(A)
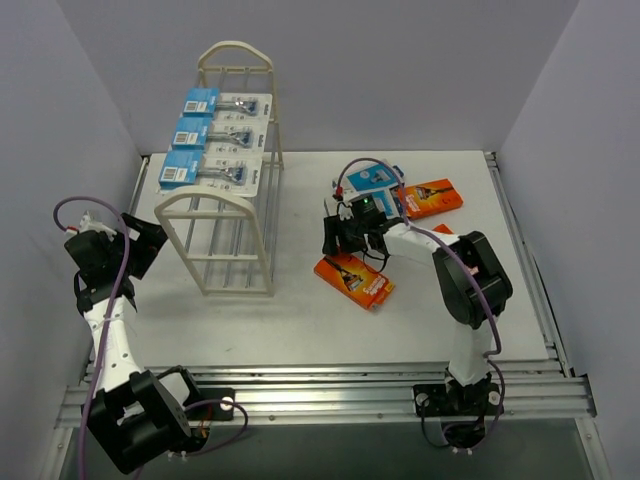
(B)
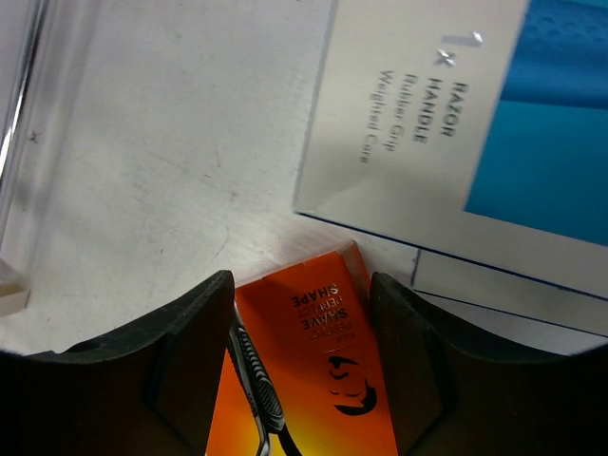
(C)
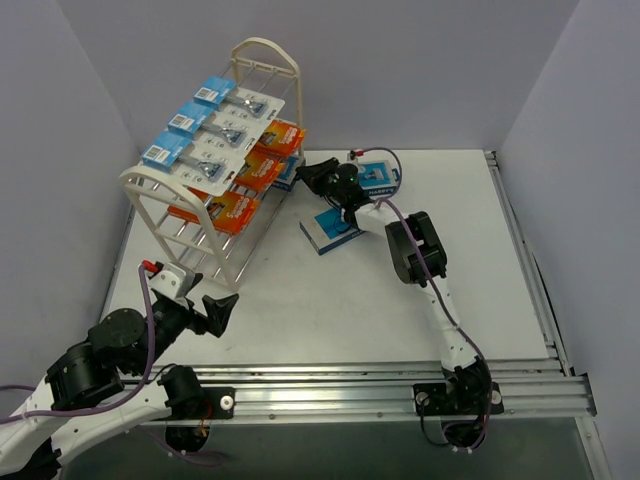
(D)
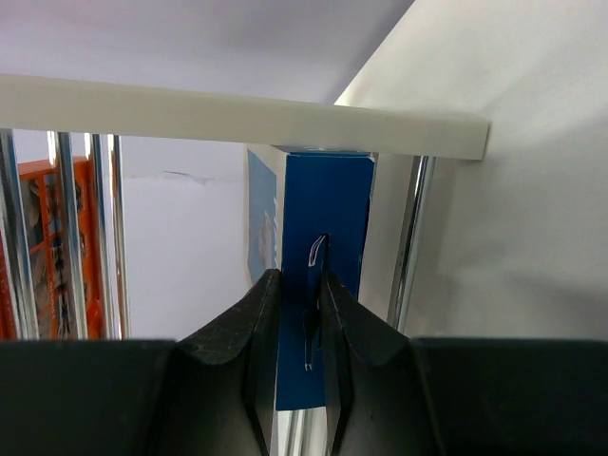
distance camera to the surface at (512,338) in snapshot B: 15 centimeters
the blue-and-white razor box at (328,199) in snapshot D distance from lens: 14 centimeters
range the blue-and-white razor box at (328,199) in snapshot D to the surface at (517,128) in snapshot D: 8 centimeters
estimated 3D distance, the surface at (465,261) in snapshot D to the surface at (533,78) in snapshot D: 8 centimeters
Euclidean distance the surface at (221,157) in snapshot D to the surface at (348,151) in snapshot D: 46 centimeters
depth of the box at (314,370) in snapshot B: 15 centimeters
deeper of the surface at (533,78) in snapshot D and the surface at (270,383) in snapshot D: the surface at (533,78) in snapshot D
